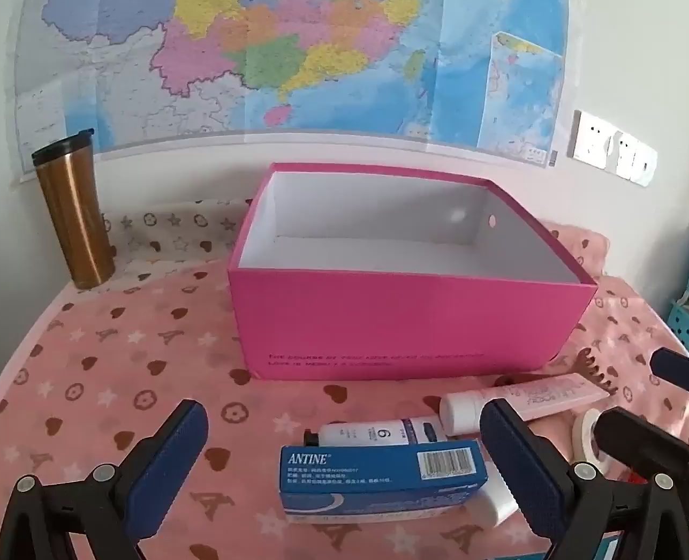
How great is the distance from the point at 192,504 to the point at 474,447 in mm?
174

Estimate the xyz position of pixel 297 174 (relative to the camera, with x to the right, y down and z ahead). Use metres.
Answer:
(-0.057, -0.132, 0.393)

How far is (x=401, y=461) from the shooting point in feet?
0.471

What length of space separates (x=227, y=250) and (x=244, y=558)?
0.380 metres

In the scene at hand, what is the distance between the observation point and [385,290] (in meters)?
0.205

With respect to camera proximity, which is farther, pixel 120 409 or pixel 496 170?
pixel 496 170

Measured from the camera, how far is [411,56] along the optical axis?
34.7cm

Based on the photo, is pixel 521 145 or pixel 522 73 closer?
pixel 522 73

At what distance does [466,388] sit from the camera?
257 mm

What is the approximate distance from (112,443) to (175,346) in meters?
0.113

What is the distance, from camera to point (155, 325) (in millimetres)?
292

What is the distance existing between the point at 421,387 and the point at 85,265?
0.419m

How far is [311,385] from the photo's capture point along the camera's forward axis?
0.253 metres

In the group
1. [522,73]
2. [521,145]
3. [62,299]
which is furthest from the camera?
[521,145]

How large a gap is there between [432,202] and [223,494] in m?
0.402

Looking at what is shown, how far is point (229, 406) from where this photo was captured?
0.743 feet

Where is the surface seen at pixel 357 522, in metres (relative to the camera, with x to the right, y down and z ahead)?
(0.008, 0.145, 0.159)

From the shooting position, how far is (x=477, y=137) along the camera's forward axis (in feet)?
1.342

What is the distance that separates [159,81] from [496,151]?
1.580ft

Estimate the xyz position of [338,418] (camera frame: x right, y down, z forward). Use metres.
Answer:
(-0.004, 0.102, 0.227)

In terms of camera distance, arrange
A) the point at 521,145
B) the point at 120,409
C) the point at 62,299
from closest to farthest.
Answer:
the point at 120,409 → the point at 62,299 → the point at 521,145

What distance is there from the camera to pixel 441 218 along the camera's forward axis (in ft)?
1.436

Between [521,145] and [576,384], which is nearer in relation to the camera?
[576,384]
